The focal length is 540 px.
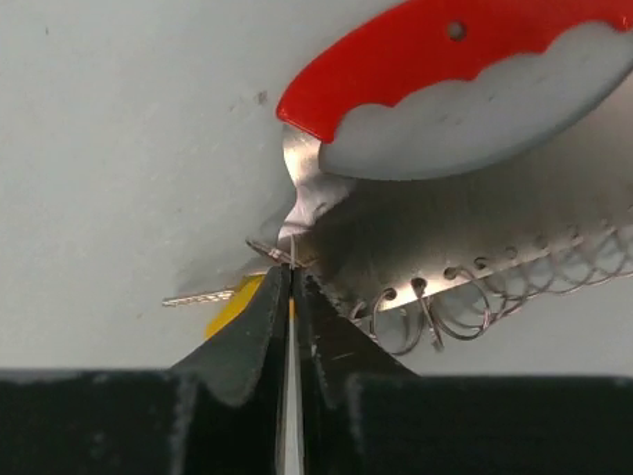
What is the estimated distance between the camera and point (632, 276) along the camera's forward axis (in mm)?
178

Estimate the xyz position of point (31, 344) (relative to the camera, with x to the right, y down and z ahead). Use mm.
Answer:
(-103, 38, 192)

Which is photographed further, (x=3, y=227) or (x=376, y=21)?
(x=3, y=227)

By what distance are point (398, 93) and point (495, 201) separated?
4.5cm

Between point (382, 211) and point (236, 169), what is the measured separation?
0.162 feet

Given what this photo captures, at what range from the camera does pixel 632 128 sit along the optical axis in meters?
0.168

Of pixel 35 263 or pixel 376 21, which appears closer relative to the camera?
pixel 376 21

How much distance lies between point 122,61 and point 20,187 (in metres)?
0.056

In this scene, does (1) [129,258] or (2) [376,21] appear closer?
(2) [376,21]

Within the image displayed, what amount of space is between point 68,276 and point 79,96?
62 mm

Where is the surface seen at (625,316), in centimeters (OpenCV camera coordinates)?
(10.1, 2.6, 18.1)

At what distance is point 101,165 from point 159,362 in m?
0.071

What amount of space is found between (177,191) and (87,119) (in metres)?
0.038

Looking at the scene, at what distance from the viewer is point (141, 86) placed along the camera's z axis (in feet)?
0.563

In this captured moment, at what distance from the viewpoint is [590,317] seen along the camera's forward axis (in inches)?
7.14

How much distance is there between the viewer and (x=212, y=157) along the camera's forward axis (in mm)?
175

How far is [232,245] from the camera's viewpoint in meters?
0.181

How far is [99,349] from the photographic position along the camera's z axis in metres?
0.191

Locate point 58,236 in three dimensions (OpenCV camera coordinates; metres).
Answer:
(-0.089, -0.001, 0.183)

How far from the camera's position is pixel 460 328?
0.599ft

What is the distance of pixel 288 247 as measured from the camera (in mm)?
177
